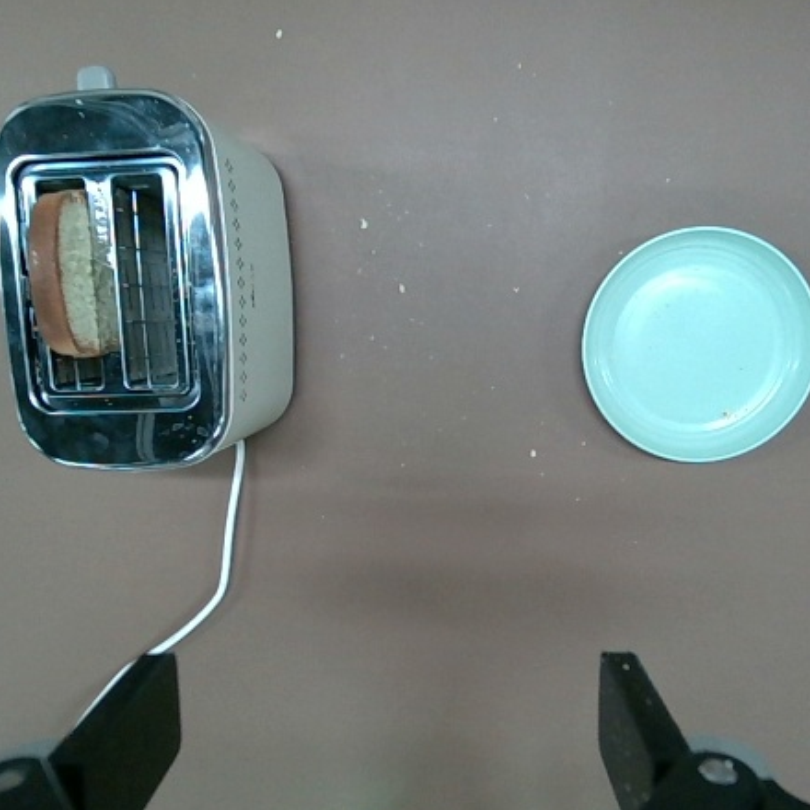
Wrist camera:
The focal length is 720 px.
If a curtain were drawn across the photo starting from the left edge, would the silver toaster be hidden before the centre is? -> yes
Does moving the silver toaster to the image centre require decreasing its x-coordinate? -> no
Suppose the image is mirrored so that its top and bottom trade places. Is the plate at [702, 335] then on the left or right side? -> right
